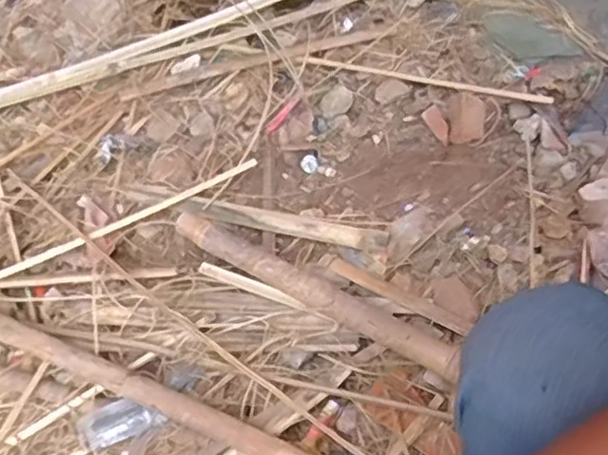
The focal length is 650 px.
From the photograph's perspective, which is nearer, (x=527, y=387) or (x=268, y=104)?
(x=527, y=387)

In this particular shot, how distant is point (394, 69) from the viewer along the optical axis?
1124 millimetres

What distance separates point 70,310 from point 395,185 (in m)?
0.525

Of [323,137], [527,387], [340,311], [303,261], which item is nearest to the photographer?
[527,387]

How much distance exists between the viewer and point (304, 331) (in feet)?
2.911

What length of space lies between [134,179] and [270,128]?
238 millimetres

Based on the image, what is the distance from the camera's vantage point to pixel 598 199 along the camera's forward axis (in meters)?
0.887

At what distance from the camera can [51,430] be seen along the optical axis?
891 millimetres

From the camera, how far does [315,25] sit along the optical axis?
3.972 ft

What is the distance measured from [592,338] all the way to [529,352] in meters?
0.043

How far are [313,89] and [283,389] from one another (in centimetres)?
54.4

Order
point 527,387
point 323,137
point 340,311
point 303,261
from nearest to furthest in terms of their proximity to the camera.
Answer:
point 527,387 < point 340,311 < point 303,261 < point 323,137

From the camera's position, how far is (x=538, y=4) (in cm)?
110.9

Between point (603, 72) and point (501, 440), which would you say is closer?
point (501, 440)

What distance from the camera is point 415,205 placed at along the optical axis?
100.9 cm

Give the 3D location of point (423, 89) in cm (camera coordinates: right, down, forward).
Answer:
(20.5, -23.1, 110.2)

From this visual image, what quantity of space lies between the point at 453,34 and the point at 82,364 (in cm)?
78.6

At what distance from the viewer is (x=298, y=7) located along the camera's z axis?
1.249m

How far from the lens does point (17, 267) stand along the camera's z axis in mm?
1051

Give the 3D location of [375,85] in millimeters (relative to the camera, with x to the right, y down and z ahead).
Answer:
(125, -240, 1129)

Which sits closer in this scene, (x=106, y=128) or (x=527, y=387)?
(x=527, y=387)

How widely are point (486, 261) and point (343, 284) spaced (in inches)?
8.12

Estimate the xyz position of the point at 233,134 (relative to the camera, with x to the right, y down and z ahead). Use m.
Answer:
(-0.113, -0.154, 1.139)
